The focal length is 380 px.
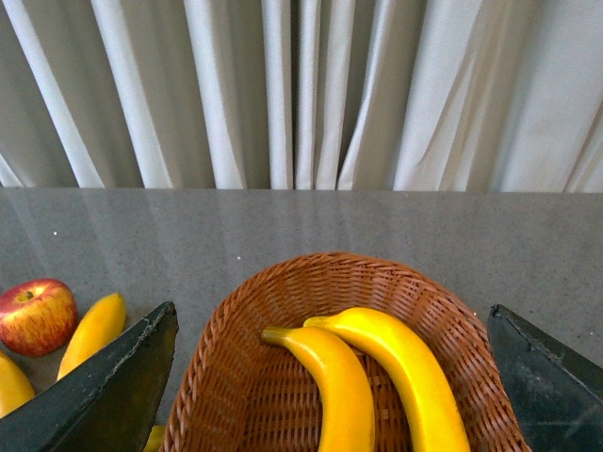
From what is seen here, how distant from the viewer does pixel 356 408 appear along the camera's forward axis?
0.874ft

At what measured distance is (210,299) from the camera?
17.24 inches

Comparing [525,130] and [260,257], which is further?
[525,130]

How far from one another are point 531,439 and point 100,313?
38.8 centimetres

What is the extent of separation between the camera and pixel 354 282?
389mm

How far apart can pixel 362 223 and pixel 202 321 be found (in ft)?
0.934

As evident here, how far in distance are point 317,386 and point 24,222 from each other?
55.2 centimetres

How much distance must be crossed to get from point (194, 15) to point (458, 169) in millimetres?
478

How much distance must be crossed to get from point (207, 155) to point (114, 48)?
0.217 m

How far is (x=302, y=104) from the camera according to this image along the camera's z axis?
566mm

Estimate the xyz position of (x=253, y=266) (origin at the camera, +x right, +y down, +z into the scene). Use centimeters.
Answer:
(-6.2, 4.8, 49.1)

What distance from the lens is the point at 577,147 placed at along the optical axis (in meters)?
0.585

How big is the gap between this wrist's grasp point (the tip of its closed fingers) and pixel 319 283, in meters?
0.293

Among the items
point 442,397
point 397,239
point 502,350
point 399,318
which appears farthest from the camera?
point 397,239

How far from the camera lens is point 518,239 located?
1.765 feet

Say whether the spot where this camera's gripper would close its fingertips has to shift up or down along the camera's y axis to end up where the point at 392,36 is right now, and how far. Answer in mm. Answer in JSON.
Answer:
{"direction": "up", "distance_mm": 296}

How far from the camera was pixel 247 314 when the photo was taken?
348 mm

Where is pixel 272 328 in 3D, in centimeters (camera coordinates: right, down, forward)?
(-2.7, 9.3, 35.5)

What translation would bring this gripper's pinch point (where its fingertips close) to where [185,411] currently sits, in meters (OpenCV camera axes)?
(-0.087, 0.102, 0.155)

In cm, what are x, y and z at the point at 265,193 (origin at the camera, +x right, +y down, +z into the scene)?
(-6.4, -6.5, 66.9)

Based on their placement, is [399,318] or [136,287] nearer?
[399,318]

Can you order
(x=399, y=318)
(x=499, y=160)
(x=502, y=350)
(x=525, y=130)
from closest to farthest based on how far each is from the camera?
(x=502, y=350)
(x=399, y=318)
(x=525, y=130)
(x=499, y=160)

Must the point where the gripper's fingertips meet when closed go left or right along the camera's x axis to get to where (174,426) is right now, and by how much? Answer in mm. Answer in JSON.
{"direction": "left", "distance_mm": 92}

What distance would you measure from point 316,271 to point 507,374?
0.300 meters

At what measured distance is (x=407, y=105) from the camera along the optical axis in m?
0.588

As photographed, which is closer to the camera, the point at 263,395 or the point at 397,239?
the point at 263,395

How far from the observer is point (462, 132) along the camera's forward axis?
588 mm
